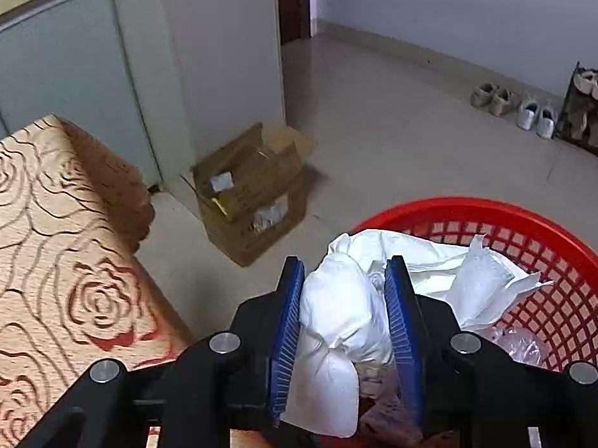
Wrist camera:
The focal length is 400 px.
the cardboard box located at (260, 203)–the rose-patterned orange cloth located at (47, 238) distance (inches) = 29.6
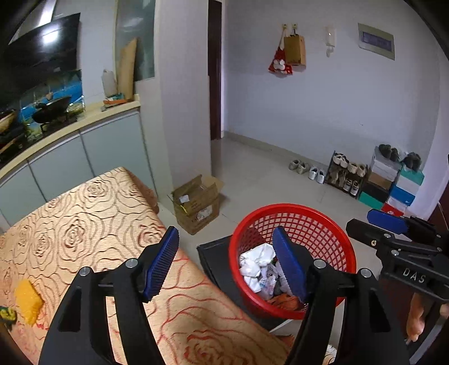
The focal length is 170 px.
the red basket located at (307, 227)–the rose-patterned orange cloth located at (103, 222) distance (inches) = 14.9
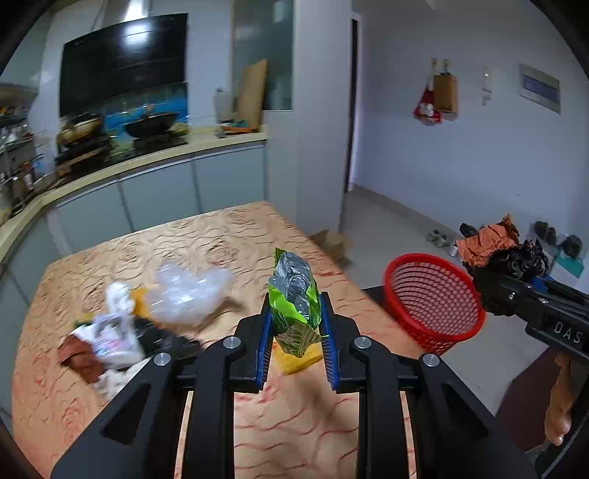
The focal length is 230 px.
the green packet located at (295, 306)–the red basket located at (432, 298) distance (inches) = 17.8
